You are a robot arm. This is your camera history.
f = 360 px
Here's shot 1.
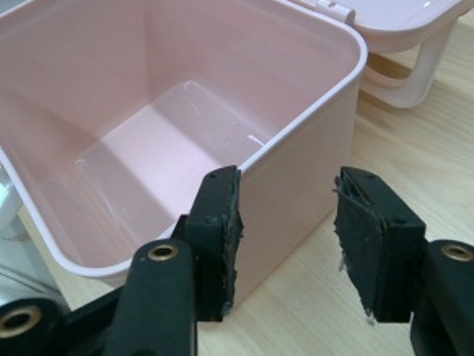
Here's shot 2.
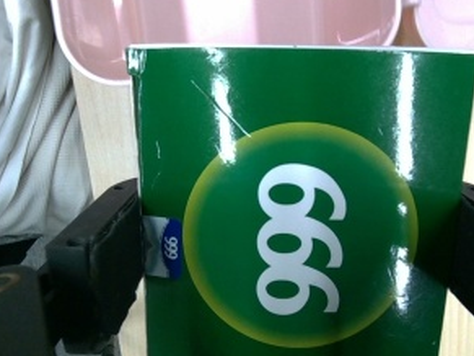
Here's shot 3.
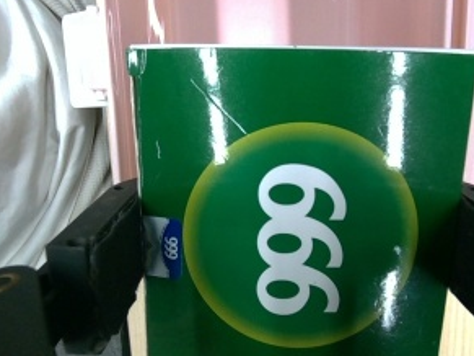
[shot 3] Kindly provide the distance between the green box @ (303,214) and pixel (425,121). 1.1 inches
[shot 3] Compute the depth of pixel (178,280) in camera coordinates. 2.9 inches
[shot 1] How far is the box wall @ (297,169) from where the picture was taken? 6.4 inches
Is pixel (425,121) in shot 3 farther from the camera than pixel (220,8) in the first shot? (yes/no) no
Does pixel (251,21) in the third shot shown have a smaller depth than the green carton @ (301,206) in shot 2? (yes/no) no
